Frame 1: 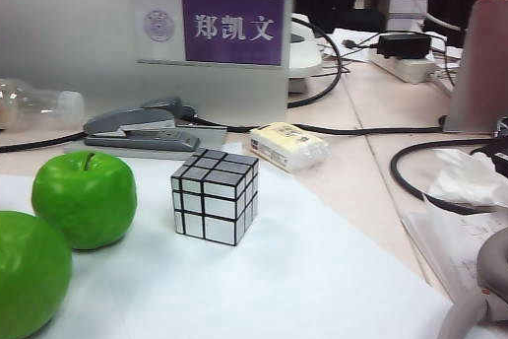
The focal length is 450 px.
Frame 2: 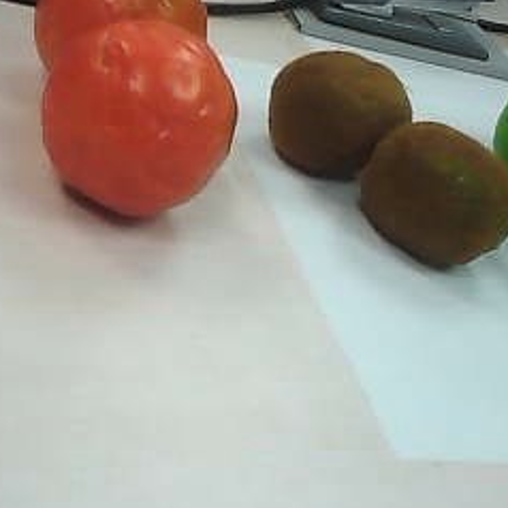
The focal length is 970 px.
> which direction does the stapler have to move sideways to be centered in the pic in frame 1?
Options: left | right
right
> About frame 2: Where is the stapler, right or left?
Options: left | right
right
